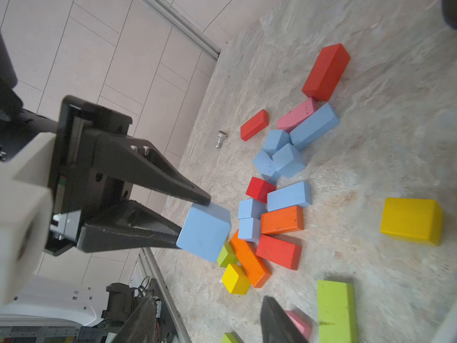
* **closest to fingertips between the blue cube at <287, 159> and the light blue block at <205, 230>:** light blue block
* **lateral correction for the small metal screw at <221, 135> (cm; positive means right):** 2.8
* **axial distance tip to the small metal screw at <221, 135> (cm):** 43.5
